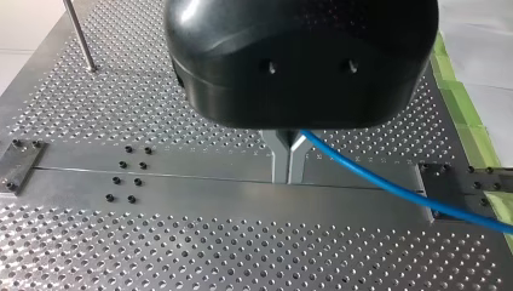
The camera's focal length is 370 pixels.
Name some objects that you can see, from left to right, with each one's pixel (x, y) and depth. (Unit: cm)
metal rod: [86, 52]; 66.8 cm
green tape: [479, 152]; 59.2 cm

